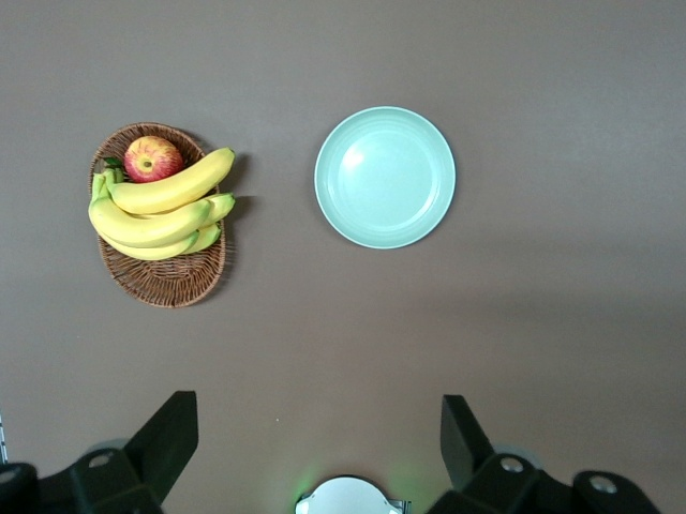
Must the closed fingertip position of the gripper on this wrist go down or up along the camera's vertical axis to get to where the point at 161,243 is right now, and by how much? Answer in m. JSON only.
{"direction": "up", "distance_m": 0.087}

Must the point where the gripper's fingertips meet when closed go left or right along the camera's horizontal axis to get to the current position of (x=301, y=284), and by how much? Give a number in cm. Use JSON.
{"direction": "left", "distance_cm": 6.0}

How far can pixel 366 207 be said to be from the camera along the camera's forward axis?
616 mm

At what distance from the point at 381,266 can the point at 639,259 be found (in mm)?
378

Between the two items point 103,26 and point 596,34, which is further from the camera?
point 103,26

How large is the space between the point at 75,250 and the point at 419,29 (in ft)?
2.084

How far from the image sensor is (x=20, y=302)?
27.95 inches

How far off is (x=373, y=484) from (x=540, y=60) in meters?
0.717

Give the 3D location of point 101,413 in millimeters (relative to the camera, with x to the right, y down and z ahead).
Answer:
(-442, 275, 742)

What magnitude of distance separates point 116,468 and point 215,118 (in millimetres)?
594

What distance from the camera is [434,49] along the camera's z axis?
0.569 meters

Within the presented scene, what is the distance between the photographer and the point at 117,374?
0.723 m

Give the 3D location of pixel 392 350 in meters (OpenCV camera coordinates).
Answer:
(0.074, 0.143, 0.666)

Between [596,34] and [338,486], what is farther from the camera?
[338,486]

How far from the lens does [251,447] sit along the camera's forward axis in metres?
0.729

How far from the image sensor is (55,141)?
2.116 ft

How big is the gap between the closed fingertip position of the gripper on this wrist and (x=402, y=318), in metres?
0.499

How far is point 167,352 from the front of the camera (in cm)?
70.6

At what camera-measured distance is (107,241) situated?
578 mm

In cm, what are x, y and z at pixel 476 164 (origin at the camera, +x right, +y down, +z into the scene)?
(18.7, -14.0, 59.5)

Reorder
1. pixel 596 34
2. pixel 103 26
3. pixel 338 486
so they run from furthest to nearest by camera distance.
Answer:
pixel 338 486, pixel 103 26, pixel 596 34

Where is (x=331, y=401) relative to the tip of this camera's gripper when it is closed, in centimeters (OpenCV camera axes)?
(-1.4, 17.2, 53.2)

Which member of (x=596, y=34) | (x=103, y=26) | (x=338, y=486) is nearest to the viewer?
(x=596, y=34)

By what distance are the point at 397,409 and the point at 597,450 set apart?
1.083 feet

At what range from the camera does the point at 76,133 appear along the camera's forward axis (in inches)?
25.16

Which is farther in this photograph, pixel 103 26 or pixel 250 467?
pixel 250 467

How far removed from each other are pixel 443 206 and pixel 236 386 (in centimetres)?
45.2
